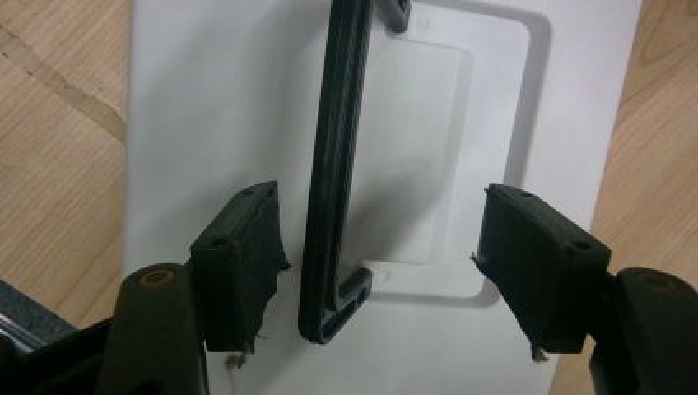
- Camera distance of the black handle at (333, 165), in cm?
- Approx. 9cm
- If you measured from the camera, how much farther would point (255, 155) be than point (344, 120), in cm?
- Approx. 4cm
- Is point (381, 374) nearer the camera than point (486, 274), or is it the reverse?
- Point (486, 274)
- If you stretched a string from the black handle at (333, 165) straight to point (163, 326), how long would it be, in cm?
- Approx. 5cm
